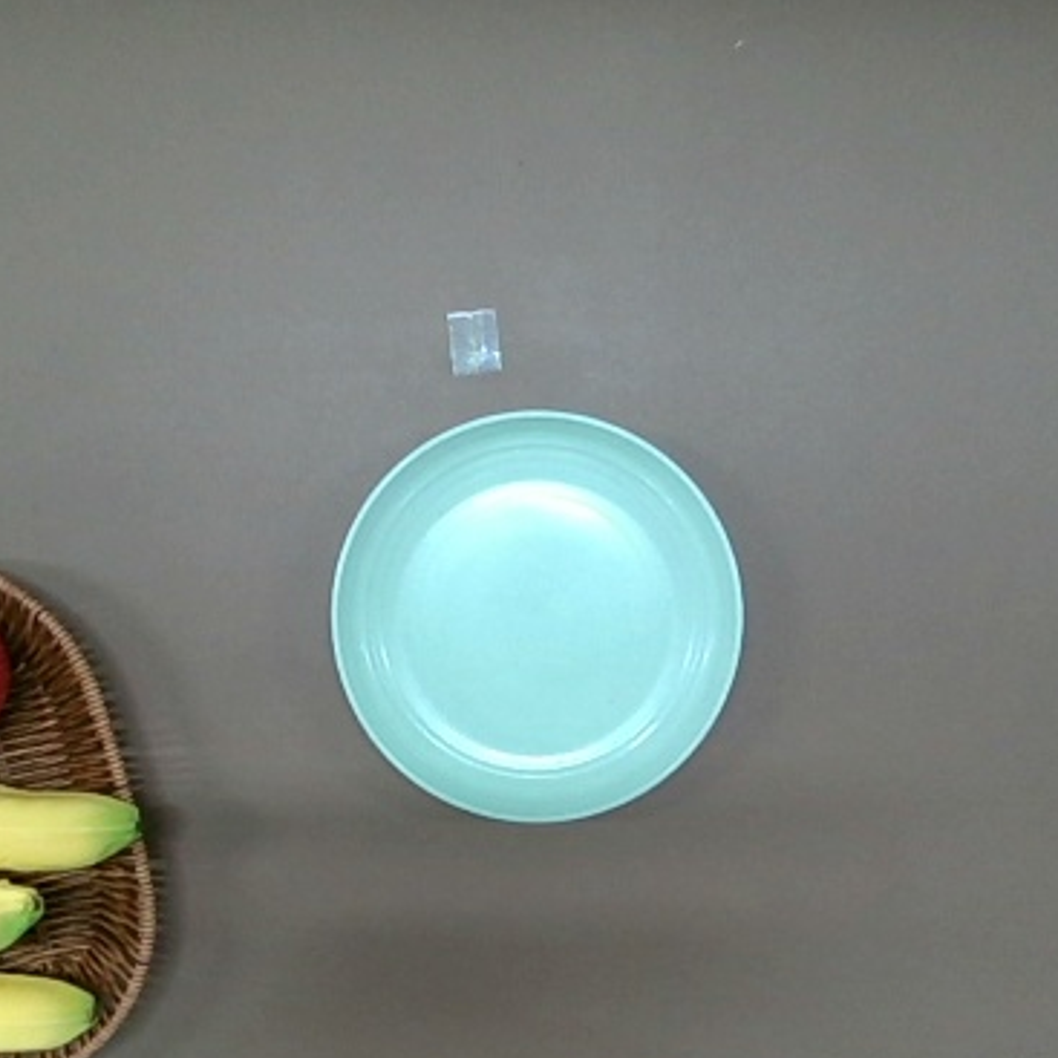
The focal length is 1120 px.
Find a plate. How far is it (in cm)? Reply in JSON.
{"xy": [534, 586], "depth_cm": 55.5}
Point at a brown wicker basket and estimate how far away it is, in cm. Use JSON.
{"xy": [53, 736], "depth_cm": 56.5}
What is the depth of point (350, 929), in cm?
58.4
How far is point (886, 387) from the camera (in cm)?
54.1
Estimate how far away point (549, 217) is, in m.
0.538
